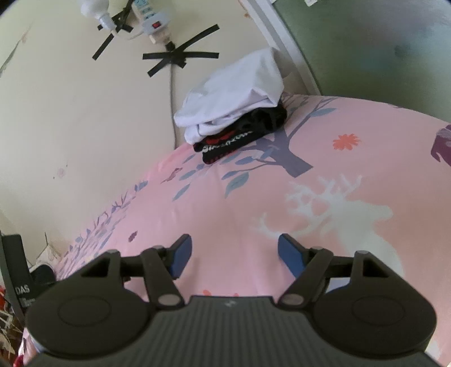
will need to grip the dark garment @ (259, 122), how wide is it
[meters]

0.04 m.

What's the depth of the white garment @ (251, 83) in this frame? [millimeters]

275 mm.

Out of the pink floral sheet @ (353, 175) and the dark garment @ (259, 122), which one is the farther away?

The dark garment.

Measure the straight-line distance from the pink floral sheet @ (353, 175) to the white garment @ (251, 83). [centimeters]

19 cm.

